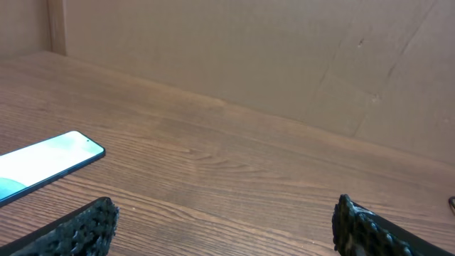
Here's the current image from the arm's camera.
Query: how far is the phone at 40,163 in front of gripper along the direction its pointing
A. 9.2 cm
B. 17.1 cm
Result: B
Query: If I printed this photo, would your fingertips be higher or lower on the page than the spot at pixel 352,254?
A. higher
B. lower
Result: A
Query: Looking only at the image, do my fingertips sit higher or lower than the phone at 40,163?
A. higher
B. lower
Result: B
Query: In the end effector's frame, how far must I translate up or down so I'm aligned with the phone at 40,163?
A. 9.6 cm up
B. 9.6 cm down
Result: B
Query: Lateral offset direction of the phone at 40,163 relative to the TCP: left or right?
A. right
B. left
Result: B
